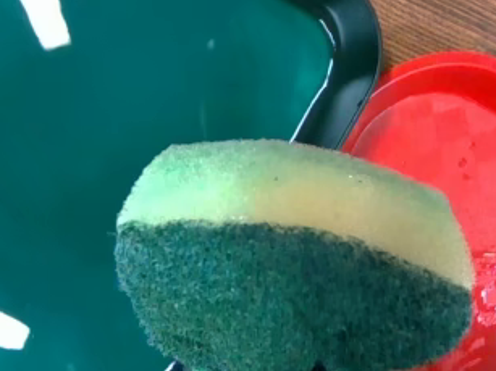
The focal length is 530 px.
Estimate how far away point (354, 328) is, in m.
0.082
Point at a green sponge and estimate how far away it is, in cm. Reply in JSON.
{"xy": [293, 262], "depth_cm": 7.7}
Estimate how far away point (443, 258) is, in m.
0.082
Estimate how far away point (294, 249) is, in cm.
7.7
